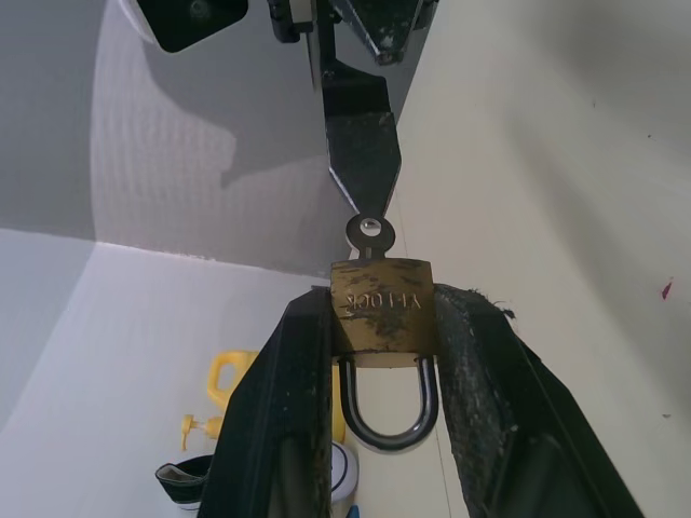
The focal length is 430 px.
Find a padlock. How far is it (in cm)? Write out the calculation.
Position in the image: (382, 297)
Edge pixels: (385, 219), (385, 450)
Apparent span = 450 − 219 = 231 px
Actual span ≈ 5.5 cm
Distance from the camera = focal length × actual span ÷ apparent span = 430 × 5.5 ÷ 231 = 10.2 cm
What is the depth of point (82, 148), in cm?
70.4
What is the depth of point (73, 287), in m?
0.79
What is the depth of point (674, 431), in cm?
15.7
